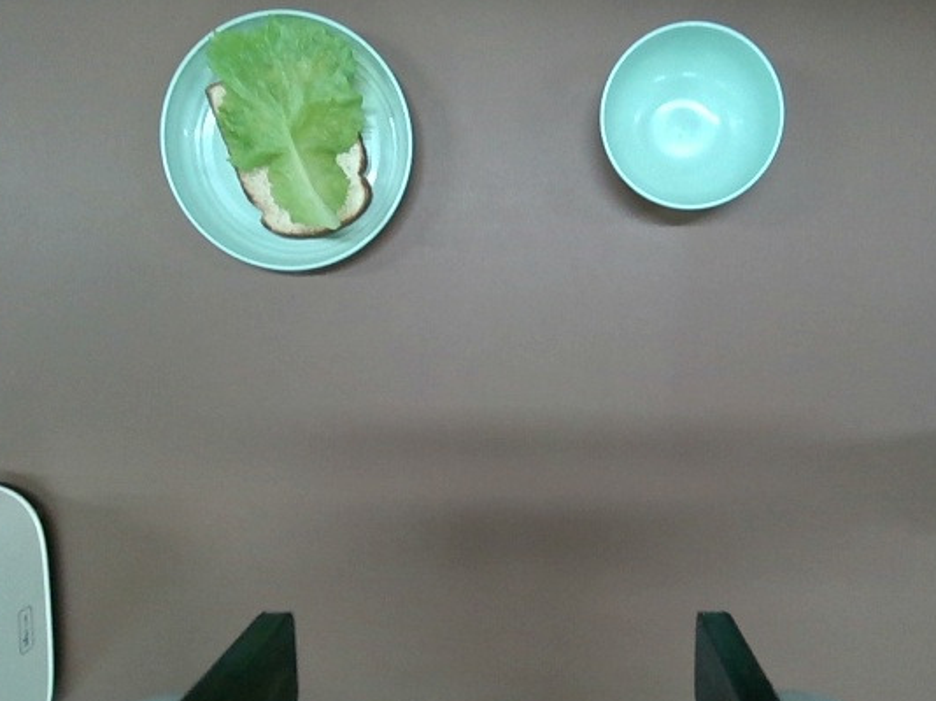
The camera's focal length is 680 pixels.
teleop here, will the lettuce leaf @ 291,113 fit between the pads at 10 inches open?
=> yes
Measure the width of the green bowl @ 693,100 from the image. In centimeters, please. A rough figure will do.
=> 14 centimeters
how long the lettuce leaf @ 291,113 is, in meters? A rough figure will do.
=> 0.17 meters
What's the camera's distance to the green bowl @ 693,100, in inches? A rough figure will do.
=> 21 inches
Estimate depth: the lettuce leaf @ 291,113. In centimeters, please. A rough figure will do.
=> 52 centimeters
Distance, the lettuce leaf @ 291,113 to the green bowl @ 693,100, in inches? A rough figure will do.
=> 12 inches
